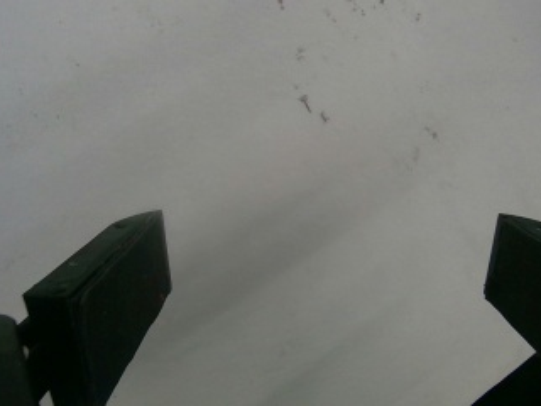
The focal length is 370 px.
1. Camera-to-spot at (202, 183) range (inches)? No need to be exact.
Looks like 6 inches.
2. Checking: how far is the spot at (114, 367) from my camera right now (inches)? No need to be exact.
Estimated at 3 inches.
3. How far from the spot at (16, 132) is the spot at (202, 183) (inches)? No need to be exact.
My estimate is 3 inches.
4. What's the z-distance of the spot at (16, 132) from the camera (inches)? No need to be exact.
About 6 inches from the camera.
5. Tell me how far it is between the spot at (188, 29) and the spot at (256, 208). In inches, please. No need to be exact.
I'd say 3 inches.
